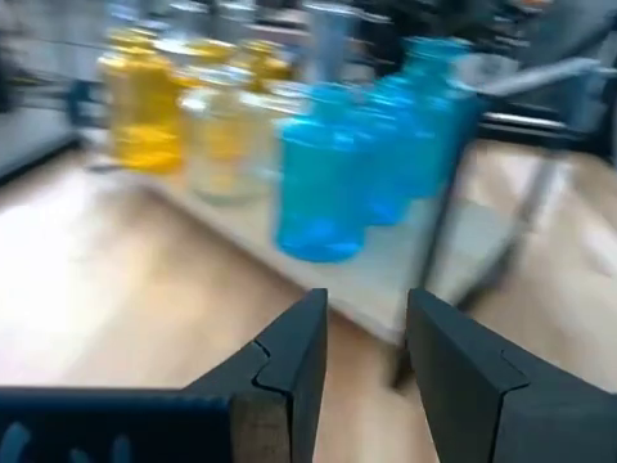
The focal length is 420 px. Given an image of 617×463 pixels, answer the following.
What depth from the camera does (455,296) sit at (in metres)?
0.267

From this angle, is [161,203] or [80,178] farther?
[80,178]

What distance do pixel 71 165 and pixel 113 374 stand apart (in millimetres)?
316

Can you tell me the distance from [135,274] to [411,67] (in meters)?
0.278

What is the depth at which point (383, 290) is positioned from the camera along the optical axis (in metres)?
0.262

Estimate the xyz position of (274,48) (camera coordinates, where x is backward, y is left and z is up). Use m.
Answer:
(-0.436, 0.035, 0.190)

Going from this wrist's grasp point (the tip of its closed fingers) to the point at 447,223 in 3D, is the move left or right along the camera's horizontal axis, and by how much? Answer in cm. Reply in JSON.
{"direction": "right", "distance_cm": 4.6}

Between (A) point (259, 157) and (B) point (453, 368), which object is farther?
(A) point (259, 157)

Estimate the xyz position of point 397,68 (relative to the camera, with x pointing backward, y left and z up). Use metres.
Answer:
(-0.643, -0.140, 0.254)

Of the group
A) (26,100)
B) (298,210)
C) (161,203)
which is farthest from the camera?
(26,100)

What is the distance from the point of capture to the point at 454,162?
6.64 inches

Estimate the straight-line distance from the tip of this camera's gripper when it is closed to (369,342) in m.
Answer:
0.184

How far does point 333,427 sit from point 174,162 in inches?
10.60

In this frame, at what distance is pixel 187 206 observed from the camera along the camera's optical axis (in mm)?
346

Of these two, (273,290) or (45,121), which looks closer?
(273,290)

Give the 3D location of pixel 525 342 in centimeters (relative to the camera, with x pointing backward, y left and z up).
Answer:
(-28.9, -15.6, -8.0)

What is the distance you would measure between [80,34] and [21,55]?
1.166 meters

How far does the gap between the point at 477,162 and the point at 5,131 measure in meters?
3.100

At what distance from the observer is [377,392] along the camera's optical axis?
0.248m

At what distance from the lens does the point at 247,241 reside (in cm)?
30.3

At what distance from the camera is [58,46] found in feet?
15.228

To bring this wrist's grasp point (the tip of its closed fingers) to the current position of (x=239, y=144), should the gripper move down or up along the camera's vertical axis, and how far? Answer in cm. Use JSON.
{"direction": "up", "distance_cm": 8.6}

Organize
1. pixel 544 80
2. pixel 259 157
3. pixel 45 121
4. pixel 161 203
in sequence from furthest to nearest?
pixel 45 121 > pixel 161 203 > pixel 259 157 > pixel 544 80

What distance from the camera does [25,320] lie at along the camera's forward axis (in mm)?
283

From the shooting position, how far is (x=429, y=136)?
0.998 ft

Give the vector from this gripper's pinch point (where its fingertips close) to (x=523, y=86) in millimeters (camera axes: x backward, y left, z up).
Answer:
(-74, -81, 86)

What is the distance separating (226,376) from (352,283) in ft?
0.684
